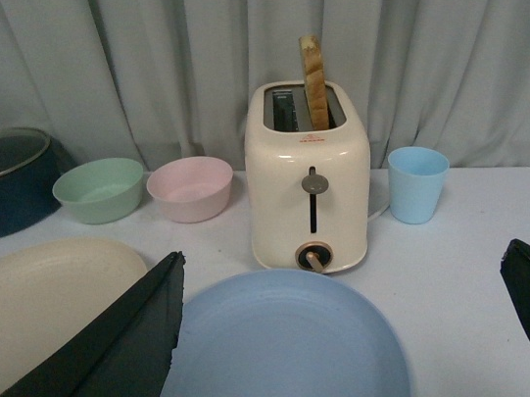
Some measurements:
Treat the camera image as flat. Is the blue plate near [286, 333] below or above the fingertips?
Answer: In the camera image, the blue plate near [286, 333] is below the fingertips.
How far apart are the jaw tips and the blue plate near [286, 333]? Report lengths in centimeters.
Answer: About 30.0 centimeters straight-line.
